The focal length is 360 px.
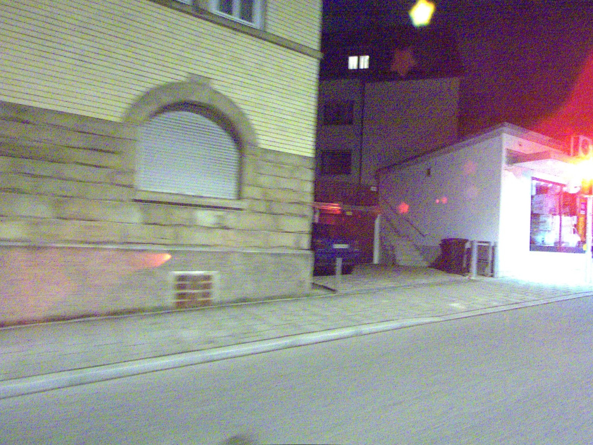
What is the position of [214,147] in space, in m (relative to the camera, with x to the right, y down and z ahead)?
(-1.44, -1.26, 6.46)

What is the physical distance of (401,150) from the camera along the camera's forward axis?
61.2 feet

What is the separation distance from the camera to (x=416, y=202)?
14.7 metres

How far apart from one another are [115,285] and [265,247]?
2.51 metres

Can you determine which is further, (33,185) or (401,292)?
(401,292)

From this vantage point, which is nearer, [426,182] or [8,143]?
[8,143]

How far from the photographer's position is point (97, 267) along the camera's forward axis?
538 centimetres

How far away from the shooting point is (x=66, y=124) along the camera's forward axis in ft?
17.2

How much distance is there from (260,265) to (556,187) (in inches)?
438

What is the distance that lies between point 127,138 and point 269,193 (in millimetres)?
2484

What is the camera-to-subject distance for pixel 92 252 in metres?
5.35

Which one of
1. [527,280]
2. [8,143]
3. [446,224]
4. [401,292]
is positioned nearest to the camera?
[8,143]

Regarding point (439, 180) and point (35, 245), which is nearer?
point (35, 245)

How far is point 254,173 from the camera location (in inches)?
261

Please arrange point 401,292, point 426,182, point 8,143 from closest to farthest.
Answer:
point 8,143 < point 401,292 < point 426,182

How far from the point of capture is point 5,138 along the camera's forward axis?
4.90 m

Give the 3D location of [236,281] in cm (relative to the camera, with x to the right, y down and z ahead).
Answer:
(-105, 99, 645)

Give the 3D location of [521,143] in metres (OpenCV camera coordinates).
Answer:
(6.88, -2.33, 11.03)

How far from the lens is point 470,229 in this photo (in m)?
11.5

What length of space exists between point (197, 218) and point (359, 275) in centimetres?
506

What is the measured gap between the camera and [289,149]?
23.0 ft

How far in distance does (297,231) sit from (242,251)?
120 cm

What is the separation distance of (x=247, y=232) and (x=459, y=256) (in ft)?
25.8
